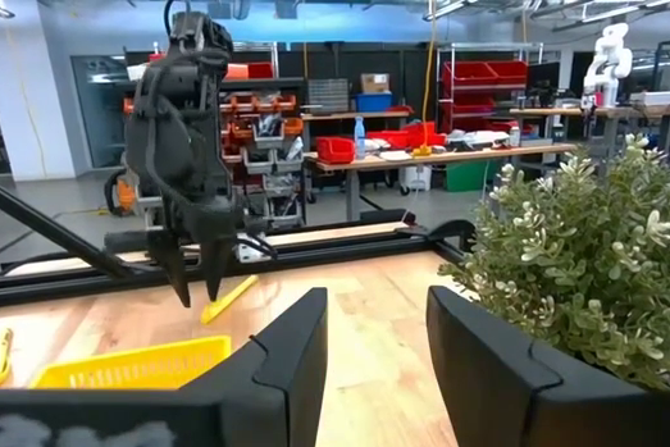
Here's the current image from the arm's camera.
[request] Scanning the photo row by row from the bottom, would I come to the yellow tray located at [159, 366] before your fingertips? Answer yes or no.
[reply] yes
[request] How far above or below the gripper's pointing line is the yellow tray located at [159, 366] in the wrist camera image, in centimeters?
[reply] down: 18.0 cm
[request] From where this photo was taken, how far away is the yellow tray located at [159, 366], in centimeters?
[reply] 35.9 cm
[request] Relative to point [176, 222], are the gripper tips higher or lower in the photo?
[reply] lower
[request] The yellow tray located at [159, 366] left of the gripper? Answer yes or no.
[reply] yes
